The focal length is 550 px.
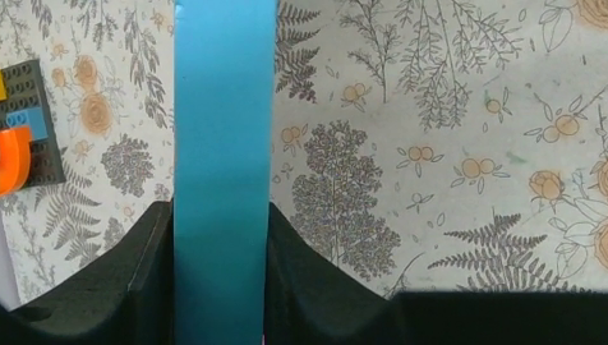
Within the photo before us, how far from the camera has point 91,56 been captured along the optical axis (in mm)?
485

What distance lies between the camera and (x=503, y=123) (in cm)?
36.4

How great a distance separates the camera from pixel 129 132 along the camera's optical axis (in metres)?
0.49

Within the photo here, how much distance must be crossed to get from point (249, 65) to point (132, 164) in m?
0.41

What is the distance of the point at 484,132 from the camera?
14.57 inches

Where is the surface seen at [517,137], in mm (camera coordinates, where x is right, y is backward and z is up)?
(132, -364, 23)

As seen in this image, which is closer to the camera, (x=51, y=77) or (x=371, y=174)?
(x=371, y=174)

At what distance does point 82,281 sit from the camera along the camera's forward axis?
8.7cm

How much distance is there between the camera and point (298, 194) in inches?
17.07

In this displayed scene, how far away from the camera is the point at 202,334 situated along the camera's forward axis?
0.12 meters

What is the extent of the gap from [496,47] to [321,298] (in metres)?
0.31

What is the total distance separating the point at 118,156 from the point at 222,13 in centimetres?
42.4

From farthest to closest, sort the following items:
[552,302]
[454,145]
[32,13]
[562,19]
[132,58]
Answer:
[32,13]
[132,58]
[454,145]
[562,19]
[552,302]

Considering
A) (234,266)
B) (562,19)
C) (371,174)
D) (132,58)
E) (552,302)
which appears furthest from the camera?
(132,58)

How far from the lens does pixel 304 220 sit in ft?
1.43

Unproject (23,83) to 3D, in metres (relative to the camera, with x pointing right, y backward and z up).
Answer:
(-0.283, -0.518, 0.089)

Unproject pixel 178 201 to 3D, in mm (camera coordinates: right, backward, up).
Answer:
(-27, -114, -6)

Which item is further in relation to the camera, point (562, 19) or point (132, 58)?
point (132, 58)

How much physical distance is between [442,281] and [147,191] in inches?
10.32

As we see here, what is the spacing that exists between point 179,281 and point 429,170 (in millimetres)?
295

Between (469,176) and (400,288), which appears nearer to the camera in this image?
(469,176)

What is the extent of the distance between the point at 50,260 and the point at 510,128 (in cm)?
46.9

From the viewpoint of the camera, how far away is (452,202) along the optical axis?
389 millimetres
